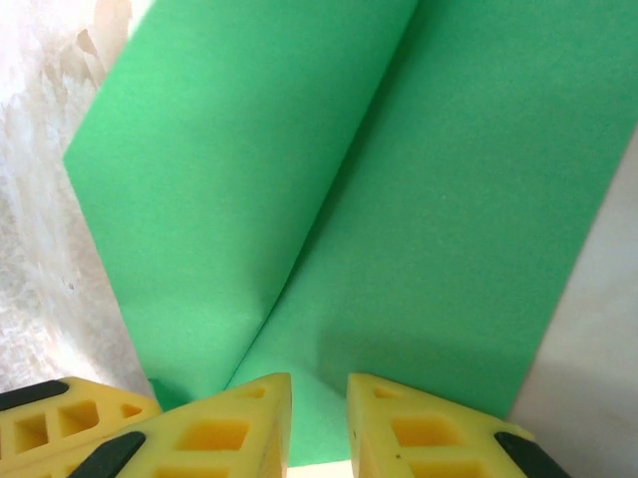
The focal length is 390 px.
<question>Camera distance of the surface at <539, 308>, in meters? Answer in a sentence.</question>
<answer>The depth of the surface at <539, 308> is 0.063 metres.</answer>
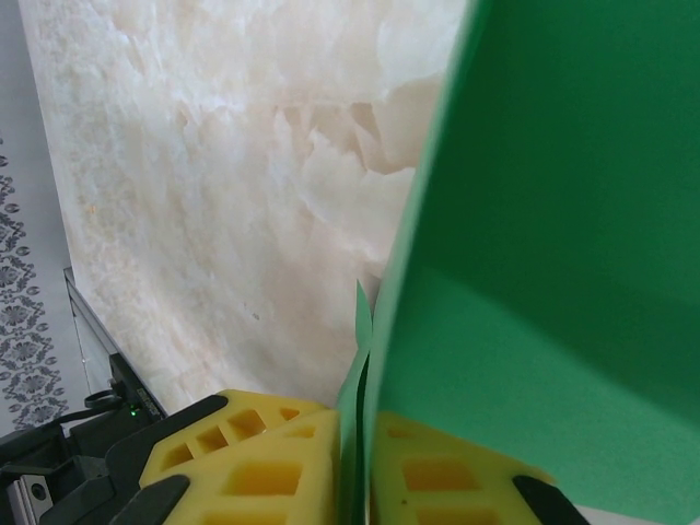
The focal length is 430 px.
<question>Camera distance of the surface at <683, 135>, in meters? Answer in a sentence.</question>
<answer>The depth of the surface at <683, 135> is 0.076 metres.</answer>
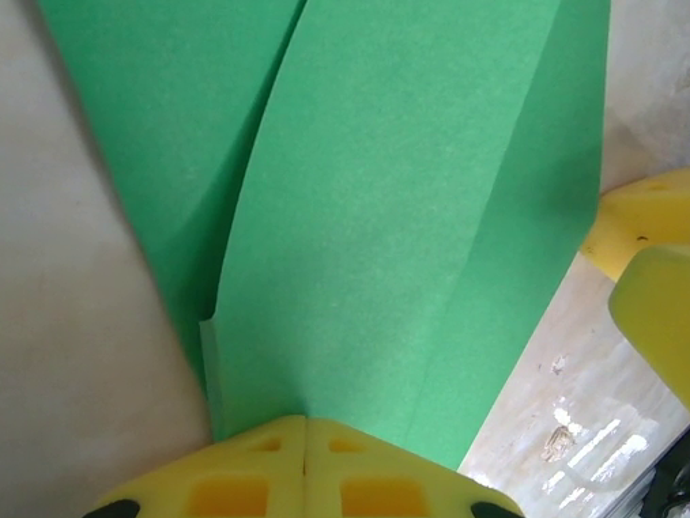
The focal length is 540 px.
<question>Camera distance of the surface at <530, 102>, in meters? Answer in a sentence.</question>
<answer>The depth of the surface at <530, 102> is 0.095 metres.</answer>
